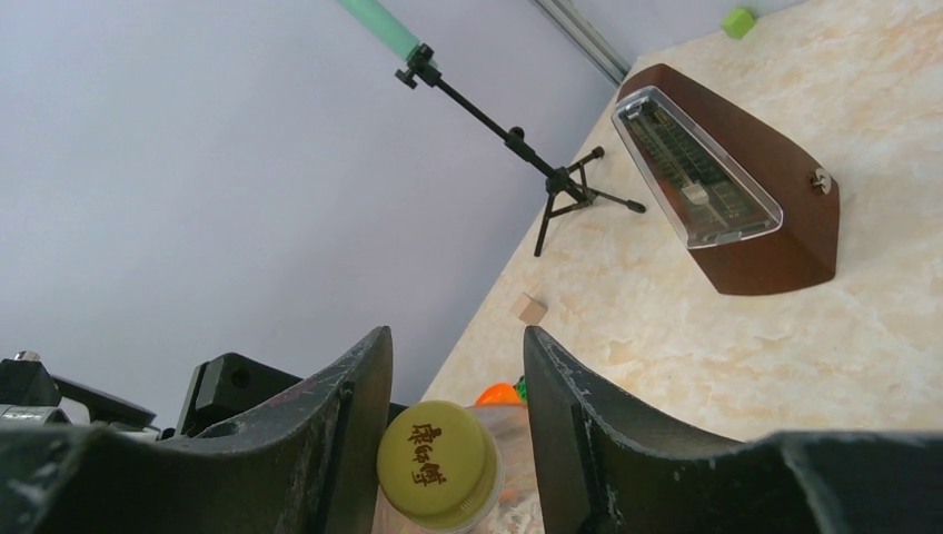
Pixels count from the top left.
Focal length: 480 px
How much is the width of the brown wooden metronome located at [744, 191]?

106 mm

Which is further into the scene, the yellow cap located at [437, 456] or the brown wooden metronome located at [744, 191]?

The brown wooden metronome

